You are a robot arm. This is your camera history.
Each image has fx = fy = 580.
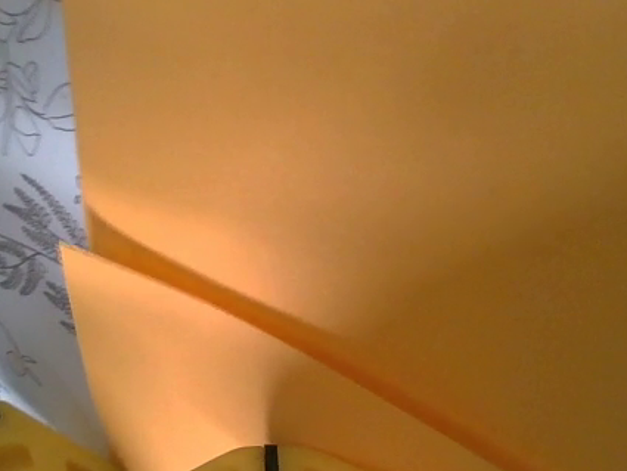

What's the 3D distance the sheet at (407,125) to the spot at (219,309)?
roughly 0.043 meters

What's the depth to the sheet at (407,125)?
Around 0.067 meters.

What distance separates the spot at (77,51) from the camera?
The spot at (77,51) sits about 0.095 meters away.

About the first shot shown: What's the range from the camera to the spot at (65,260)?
I'd estimate 0.119 meters.

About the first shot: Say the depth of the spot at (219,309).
Approximately 0.092 meters.

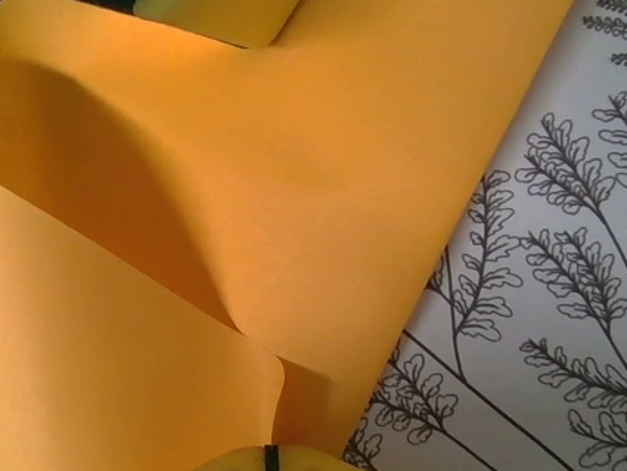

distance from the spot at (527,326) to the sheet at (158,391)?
About 0.060 meters, straight-line.

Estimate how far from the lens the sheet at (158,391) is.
Its depth is about 0.095 meters.

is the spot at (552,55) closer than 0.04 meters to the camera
No.

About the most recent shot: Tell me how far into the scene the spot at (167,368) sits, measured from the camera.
That's 0.095 meters.

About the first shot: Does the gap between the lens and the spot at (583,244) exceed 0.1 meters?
No.

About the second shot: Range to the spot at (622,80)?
I'd say 0.091 meters.

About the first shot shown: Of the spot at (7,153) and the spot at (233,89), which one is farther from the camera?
It would be the spot at (7,153).

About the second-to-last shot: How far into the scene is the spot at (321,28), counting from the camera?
Its depth is about 0.069 meters.

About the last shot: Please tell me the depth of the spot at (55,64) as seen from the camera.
Depth: 0.106 meters.

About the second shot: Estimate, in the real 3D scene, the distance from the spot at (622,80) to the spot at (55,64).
About 0.097 meters.

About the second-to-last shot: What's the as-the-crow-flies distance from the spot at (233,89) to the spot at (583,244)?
roughly 0.047 meters

